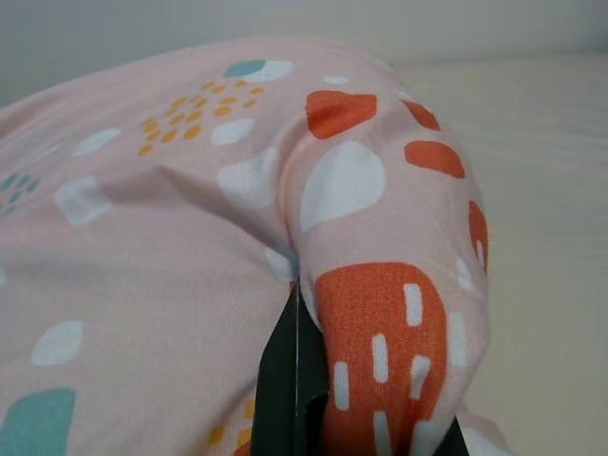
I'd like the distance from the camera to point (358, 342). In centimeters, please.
around 6.3 cm

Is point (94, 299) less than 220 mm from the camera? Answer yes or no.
yes

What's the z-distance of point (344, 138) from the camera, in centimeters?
around 10.2 cm

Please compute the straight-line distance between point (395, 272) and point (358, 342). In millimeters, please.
around 14 mm

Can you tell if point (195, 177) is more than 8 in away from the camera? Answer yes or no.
no

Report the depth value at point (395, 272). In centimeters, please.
around 6.8 cm

